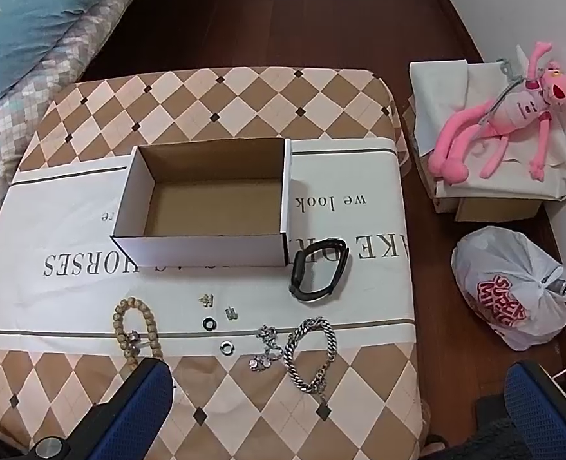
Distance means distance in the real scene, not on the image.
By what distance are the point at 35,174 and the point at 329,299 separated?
477 mm

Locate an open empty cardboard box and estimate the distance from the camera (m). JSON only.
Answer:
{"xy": [207, 203], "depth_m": 0.475}

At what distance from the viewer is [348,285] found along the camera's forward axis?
0.42 m

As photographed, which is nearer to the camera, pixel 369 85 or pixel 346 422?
pixel 346 422

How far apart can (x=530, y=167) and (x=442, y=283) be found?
13.68 inches

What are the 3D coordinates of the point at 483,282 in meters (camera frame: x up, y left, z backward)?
(-0.105, -0.403, -0.724)

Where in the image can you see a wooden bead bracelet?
[138, 328]

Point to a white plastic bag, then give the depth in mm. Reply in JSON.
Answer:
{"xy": [510, 293], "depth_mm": 665}

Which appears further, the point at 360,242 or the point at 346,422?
the point at 360,242

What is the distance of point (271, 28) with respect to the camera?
4.647ft

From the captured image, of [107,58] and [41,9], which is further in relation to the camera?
[107,58]

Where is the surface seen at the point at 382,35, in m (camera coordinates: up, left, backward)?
(0.764, -0.365, -1.381)

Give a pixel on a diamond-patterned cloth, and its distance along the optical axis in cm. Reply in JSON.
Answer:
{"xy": [239, 428], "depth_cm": 35.0}

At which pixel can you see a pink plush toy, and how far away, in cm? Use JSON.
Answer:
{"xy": [503, 113], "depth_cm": 80.1}

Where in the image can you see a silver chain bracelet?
(311, 354)

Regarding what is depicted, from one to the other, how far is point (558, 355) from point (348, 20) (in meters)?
1.41

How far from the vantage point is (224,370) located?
0.38 m

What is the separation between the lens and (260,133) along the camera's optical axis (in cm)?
52.9

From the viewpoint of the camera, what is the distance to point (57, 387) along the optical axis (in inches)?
14.67

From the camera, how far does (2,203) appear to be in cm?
53.9

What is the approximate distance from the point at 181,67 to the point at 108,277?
1.10 meters

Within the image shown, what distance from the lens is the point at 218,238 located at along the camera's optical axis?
37.3 cm

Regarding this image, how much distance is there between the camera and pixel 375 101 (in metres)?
0.55
